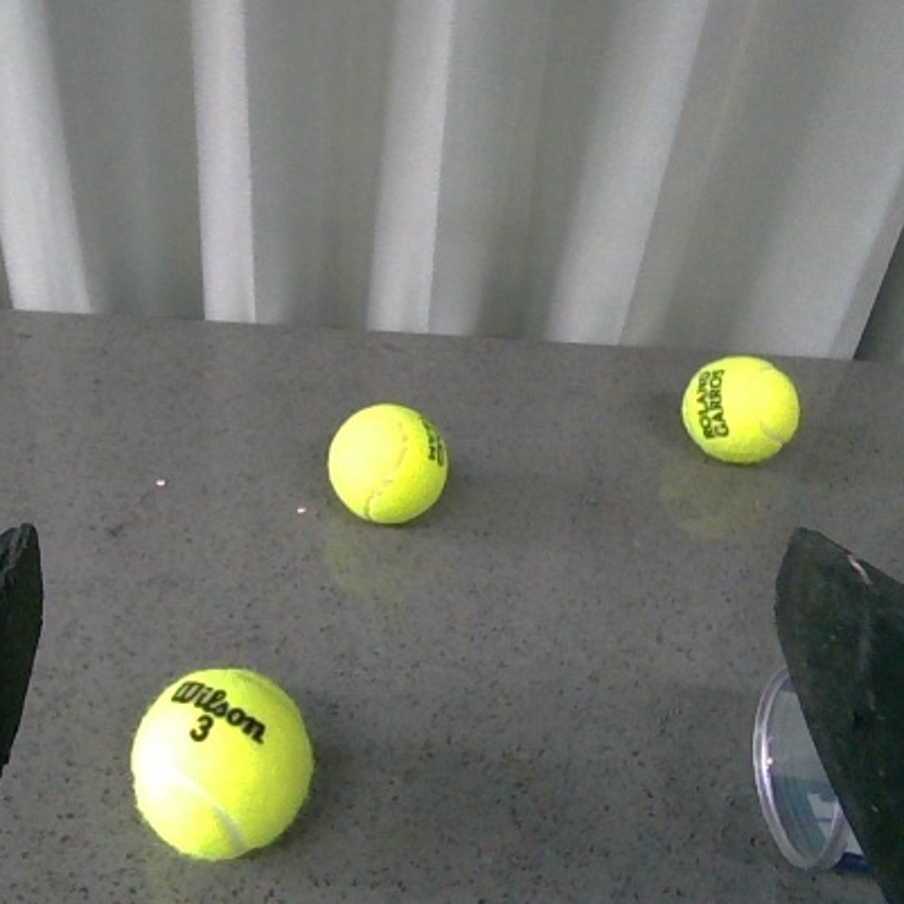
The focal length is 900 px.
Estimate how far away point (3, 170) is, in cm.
67.2
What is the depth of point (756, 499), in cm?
56.5
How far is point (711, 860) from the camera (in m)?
0.359
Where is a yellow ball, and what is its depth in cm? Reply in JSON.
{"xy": [222, 758], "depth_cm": 32.4}
